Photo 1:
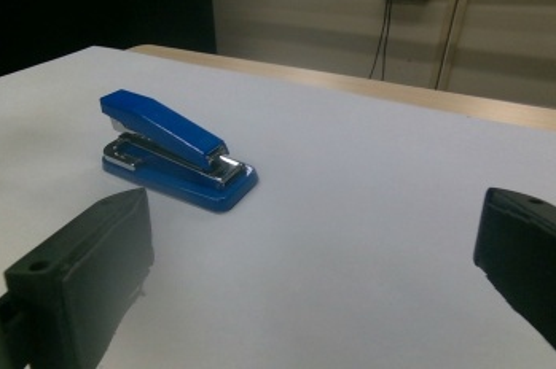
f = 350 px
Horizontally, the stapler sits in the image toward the left.
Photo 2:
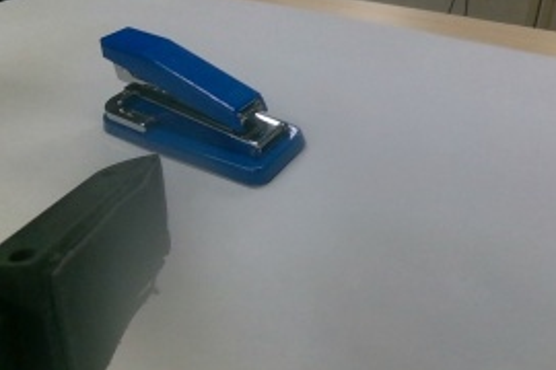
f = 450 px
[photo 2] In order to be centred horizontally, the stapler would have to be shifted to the right.
